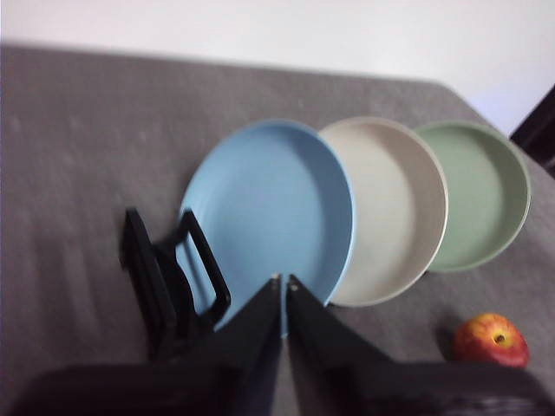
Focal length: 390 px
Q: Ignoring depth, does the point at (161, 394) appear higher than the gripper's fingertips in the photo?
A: No
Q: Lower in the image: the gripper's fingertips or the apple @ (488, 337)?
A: The apple @ (488, 337)
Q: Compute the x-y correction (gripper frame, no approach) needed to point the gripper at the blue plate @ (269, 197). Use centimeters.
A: 1.4 cm left; 5.2 cm down
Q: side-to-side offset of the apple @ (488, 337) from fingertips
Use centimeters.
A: 21.8 cm right
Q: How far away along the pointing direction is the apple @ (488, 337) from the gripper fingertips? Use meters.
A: About 0.233 m
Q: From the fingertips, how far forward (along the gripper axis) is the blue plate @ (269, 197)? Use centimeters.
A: About 24.8 cm
